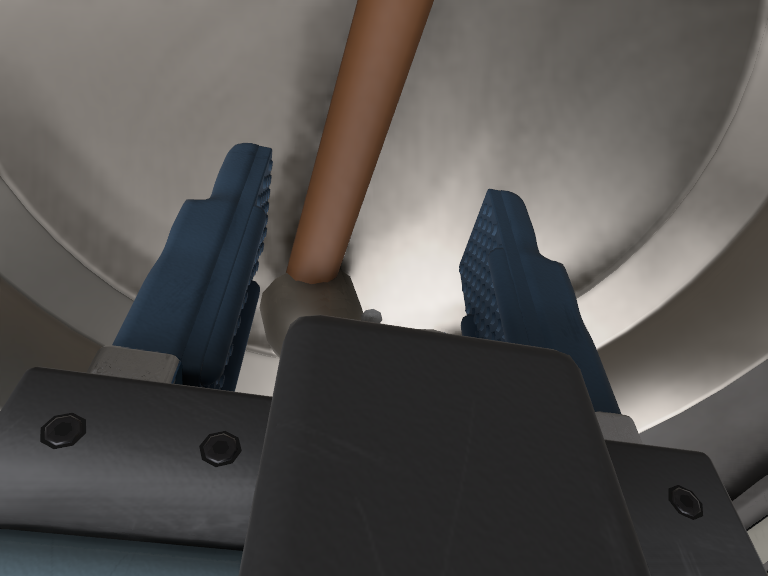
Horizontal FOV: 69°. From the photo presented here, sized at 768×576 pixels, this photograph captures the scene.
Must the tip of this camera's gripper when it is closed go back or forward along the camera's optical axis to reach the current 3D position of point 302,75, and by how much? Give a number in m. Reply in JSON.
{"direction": "forward", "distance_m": 0.084}

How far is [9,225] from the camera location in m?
0.277

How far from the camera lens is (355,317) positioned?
281 millimetres

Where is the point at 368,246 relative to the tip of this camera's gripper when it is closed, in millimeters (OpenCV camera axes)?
(-5, -1, 145)

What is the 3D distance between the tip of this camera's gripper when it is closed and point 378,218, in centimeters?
13.4

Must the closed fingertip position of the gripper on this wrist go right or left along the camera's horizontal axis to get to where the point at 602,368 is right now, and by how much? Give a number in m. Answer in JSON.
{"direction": "right", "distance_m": 0.044}

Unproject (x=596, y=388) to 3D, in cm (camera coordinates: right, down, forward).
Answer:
(3.8, 1.8, 10.1)

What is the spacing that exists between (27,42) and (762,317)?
13.78 inches

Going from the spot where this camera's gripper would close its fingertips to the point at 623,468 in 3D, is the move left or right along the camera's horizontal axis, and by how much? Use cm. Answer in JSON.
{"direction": "right", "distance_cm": 3.6}

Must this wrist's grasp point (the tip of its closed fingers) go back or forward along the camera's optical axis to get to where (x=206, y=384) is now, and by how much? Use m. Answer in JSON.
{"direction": "back", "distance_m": 0.066}

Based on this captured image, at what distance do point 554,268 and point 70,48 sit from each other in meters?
0.218

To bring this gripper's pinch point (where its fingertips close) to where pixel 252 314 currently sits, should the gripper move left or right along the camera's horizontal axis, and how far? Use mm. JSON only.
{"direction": "left", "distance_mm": 28}

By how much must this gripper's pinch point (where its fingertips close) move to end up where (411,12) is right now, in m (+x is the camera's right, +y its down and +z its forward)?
(0.012, -0.072, 0.033)

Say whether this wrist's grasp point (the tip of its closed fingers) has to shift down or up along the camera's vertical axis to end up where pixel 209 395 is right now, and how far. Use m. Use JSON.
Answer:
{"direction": "down", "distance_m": 0.035}

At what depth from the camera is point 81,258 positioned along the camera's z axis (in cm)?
30.0

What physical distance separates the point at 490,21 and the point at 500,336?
16.0 cm

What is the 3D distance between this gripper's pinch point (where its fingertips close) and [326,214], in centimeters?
9.5

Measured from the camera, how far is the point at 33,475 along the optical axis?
6.0cm

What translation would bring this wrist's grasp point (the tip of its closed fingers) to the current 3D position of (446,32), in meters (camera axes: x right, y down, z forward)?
(0.029, -0.084, 0.075)

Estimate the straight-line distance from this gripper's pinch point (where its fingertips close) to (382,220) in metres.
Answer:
0.135
